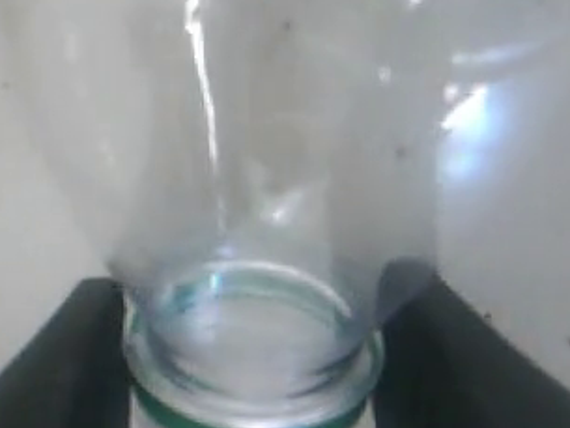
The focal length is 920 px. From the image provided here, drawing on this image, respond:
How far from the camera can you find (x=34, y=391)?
96 millimetres

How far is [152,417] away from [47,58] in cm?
5.5

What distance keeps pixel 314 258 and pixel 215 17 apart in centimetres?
3.7

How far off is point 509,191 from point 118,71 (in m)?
0.057

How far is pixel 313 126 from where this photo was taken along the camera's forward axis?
128 millimetres

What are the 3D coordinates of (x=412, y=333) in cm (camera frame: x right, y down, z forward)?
(1.5, 1.4, 11.2)

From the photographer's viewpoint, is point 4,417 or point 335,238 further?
point 335,238

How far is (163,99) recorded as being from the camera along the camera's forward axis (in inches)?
5.21

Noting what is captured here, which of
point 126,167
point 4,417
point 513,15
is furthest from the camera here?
point 126,167

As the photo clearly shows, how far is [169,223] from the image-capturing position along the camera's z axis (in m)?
0.137

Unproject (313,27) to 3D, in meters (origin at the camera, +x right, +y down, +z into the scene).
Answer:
(0.004, -0.025, 0.124)

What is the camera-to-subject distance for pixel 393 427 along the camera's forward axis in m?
0.120

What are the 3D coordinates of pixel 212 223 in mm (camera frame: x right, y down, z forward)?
(-11, 1, 135)

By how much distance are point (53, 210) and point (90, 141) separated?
0.013 meters

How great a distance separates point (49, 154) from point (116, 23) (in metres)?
0.023

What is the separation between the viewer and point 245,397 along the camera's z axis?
0.114 metres

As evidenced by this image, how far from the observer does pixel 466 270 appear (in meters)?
0.125

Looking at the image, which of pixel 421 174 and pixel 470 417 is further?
pixel 421 174

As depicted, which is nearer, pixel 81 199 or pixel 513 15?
pixel 513 15

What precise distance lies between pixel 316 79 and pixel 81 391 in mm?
53

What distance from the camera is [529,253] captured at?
0.401 feet

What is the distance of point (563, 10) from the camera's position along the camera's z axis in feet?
0.370

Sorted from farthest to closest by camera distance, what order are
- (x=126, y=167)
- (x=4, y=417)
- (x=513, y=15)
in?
(x=126, y=167) > (x=513, y=15) > (x=4, y=417)
